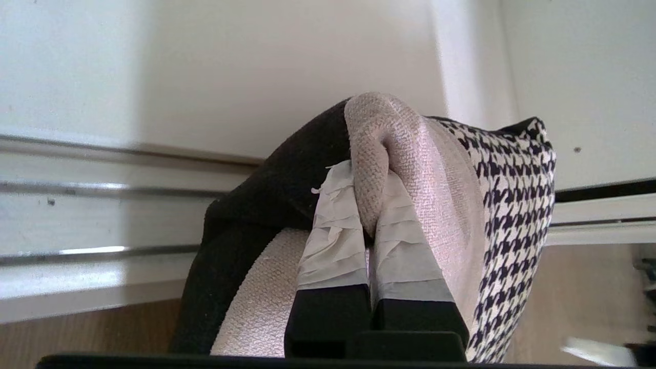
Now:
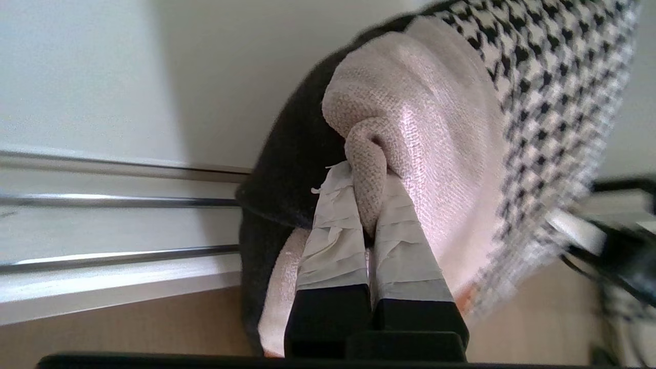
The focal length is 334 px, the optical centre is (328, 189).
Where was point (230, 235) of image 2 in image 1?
hidden
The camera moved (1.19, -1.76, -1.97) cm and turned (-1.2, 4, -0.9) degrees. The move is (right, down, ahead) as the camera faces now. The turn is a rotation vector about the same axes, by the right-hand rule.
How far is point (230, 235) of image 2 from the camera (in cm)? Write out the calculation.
In image 1: hidden, so can't triangulate
Depth ≈ 37.2 cm
